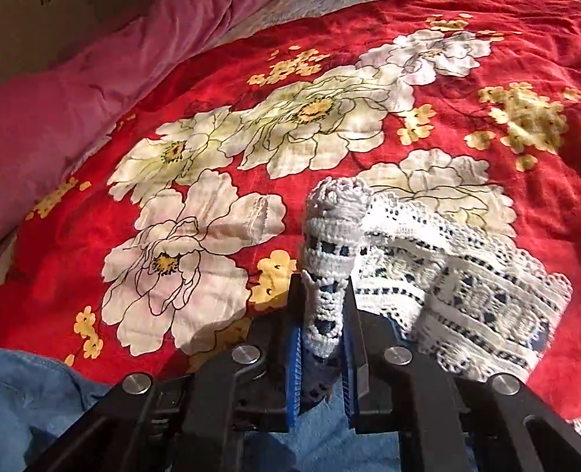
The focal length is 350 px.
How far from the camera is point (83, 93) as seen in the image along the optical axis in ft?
1.58

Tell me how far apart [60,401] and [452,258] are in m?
0.28

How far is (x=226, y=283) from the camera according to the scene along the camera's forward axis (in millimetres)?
230

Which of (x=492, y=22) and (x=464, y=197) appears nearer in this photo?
(x=464, y=197)

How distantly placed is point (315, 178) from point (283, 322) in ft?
0.57

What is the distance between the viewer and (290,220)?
24.1 cm

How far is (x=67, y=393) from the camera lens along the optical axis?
0.683 feet

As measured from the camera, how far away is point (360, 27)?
16.51 inches

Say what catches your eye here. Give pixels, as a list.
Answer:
- lace hem (468,281)

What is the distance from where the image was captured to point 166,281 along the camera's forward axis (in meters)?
0.25

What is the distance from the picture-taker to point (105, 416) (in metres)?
0.06

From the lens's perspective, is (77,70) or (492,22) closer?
(492,22)

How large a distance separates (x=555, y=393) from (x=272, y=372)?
0.13 meters

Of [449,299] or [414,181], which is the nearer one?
[449,299]

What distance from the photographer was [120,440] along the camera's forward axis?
0.06m

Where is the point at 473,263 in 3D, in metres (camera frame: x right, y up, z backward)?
(0.093, -0.016, -0.164)

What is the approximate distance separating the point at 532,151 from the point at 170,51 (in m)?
0.66

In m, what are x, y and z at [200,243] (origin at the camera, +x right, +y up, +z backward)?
(-0.067, -0.006, -0.259)
